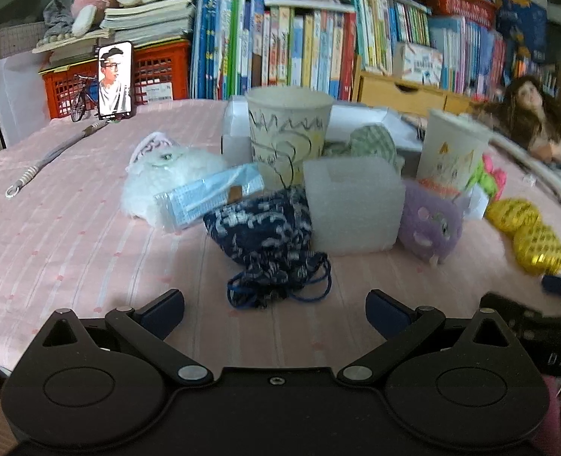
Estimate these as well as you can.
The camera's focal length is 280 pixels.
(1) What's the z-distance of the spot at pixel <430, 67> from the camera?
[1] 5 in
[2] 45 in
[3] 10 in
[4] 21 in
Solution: [4] 21 in
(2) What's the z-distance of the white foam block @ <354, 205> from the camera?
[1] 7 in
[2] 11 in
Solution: [1] 7 in
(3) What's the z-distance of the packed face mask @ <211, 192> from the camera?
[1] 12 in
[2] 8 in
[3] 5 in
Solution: [2] 8 in
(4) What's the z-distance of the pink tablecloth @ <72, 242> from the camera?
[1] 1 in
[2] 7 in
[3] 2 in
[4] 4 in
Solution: [2] 7 in
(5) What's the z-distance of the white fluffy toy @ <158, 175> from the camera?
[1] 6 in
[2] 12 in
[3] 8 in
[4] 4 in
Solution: [3] 8 in
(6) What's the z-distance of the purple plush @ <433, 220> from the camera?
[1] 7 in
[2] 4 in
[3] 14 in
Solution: [1] 7 in
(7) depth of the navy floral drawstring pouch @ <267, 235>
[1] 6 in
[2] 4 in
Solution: [1] 6 in
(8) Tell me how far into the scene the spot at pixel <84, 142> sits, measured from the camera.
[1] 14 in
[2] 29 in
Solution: [1] 14 in
